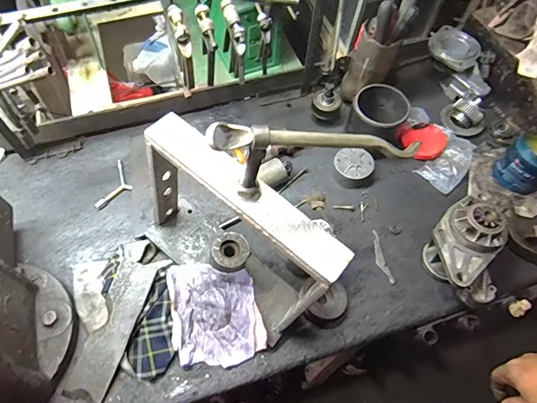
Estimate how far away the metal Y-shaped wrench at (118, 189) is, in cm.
82.9
